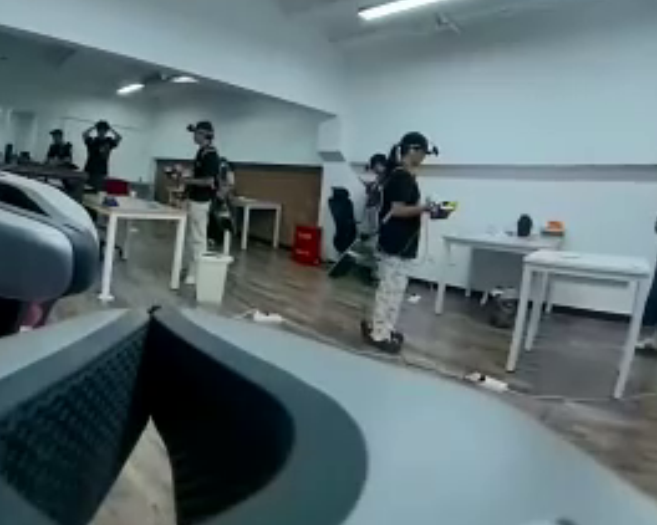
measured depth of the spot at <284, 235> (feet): 19.3
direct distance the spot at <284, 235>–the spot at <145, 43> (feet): 12.2
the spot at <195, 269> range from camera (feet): 10.6
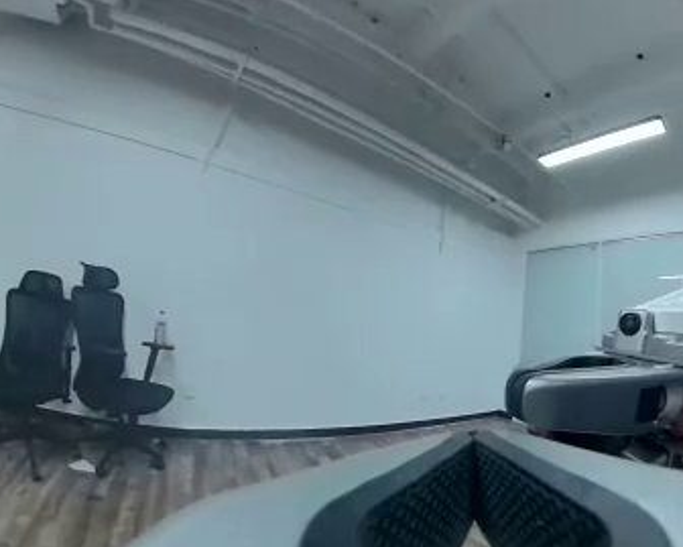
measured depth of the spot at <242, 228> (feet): 8.7
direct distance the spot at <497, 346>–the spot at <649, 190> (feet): 8.9
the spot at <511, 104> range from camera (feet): 9.1
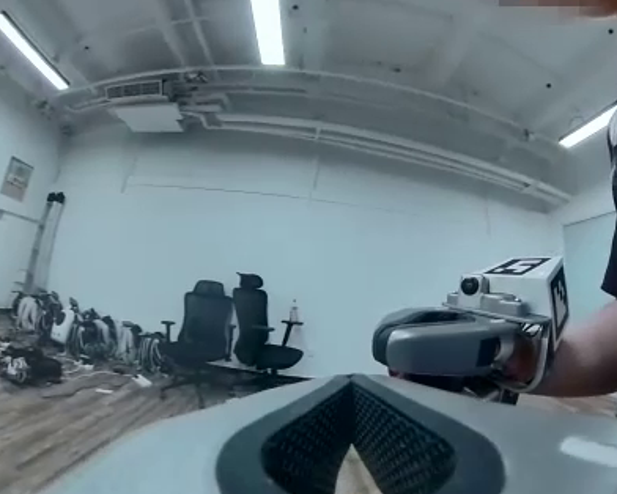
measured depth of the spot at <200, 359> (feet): 5.8
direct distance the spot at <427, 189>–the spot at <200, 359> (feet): 10.3
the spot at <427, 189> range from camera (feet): 9.2
